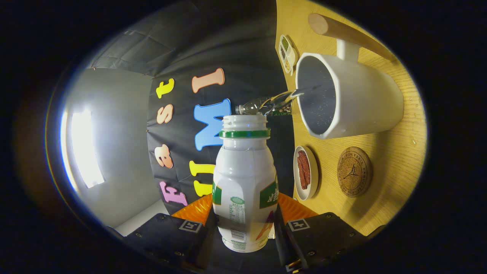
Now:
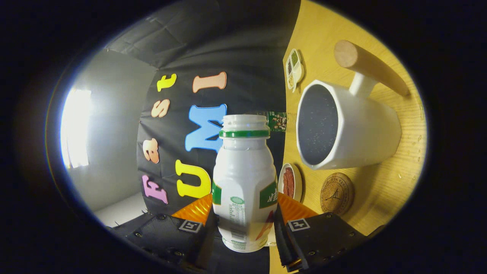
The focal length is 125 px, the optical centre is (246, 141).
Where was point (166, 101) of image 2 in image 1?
[169, 106]
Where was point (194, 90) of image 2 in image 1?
[195, 91]
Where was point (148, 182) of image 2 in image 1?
[166, 188]
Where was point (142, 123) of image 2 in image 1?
[150, 132]
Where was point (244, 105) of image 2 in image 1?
[246, 96]
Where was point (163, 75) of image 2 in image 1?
[160, 82]
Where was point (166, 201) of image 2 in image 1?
[186, 204]
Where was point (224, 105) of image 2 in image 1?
[227, 100]
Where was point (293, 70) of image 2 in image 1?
[287, 55]
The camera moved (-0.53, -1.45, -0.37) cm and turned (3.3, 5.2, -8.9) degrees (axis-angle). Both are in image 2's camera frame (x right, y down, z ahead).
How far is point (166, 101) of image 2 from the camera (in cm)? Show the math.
Match in image 1: (169, 106)
Lens distortion: too large to triangulate
Depth ~ 85.8 cm
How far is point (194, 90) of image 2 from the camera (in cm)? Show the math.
Match in image 1: (195, 91)
Lens distortion: too large to triangulate
Depth ~ 81.6 cm
